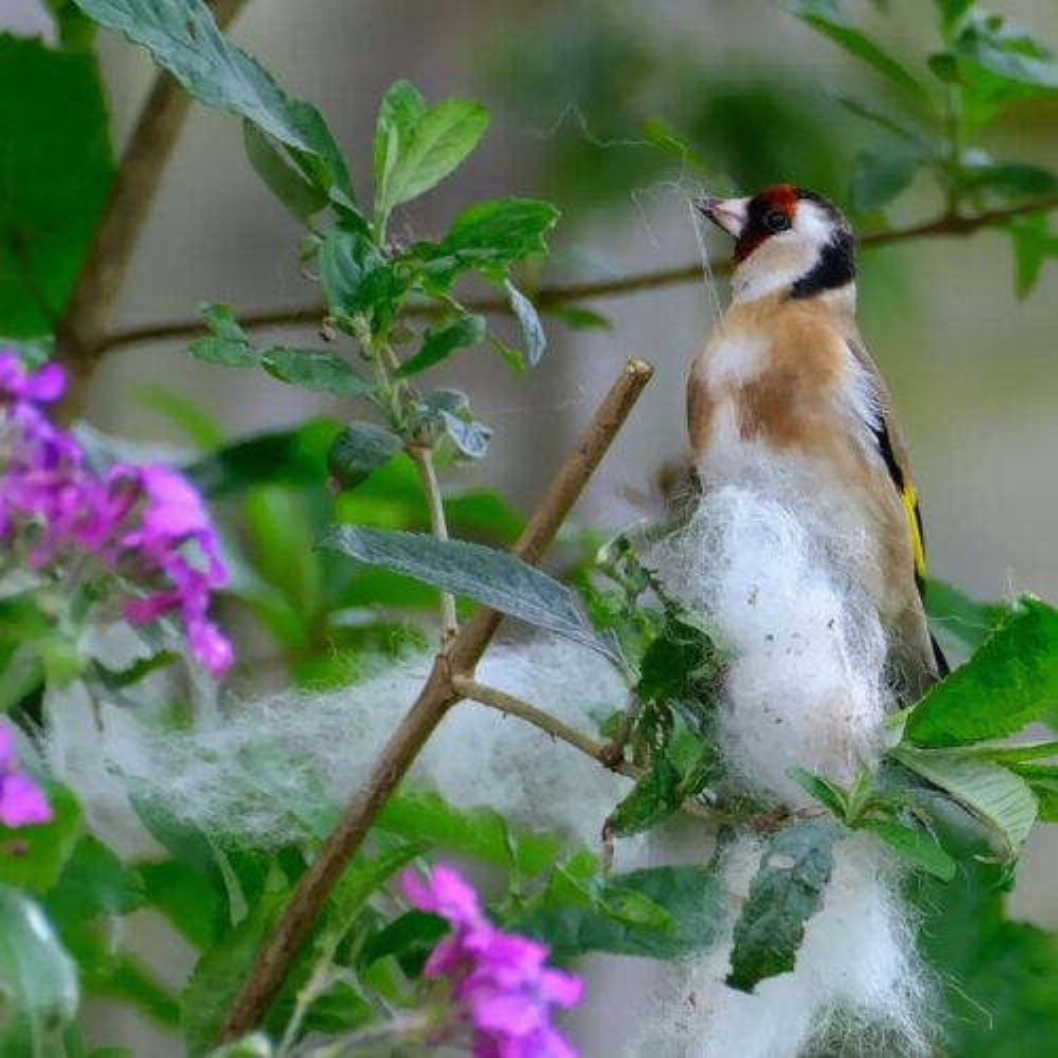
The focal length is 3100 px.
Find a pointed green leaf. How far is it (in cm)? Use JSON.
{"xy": [472, 576], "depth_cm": 56.1}
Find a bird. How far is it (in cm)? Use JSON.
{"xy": [811, 409], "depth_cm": 67.9}
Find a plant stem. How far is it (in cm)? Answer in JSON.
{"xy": [424, 716], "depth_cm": 57.1}
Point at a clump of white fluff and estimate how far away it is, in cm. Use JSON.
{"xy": [350, 750], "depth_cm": 65.6}
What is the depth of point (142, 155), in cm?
78.2
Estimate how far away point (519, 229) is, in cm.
60.4
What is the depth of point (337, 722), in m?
0.66
